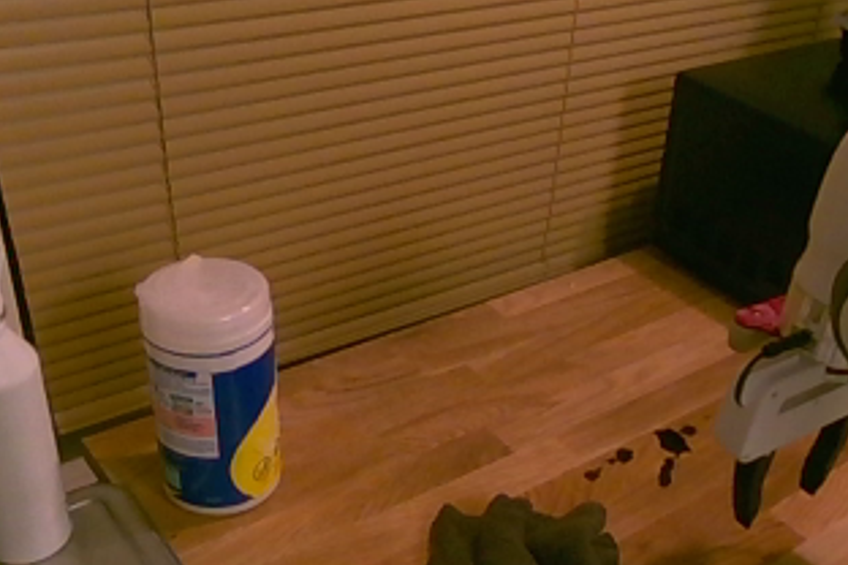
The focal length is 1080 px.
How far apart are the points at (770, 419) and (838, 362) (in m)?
0.065
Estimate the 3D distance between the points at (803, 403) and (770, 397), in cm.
4.9
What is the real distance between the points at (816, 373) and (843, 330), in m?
0.139
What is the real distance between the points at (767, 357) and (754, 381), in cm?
2.1
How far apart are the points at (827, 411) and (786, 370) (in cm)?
8.4
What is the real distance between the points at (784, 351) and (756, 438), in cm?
6.9
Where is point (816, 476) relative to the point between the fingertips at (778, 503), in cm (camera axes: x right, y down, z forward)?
3.6, -2.2, 1.0
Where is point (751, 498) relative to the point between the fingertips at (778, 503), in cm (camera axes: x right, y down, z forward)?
-3.5, -1.2, -5.3
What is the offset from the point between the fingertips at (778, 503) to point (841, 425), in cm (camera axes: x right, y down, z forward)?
4.5, -7.0, -2.7
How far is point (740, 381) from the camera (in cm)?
78.4
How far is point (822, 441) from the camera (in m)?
0.927
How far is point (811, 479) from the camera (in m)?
0.949
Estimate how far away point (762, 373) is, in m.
0.789
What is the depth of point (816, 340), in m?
0.795
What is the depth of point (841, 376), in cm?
81.7
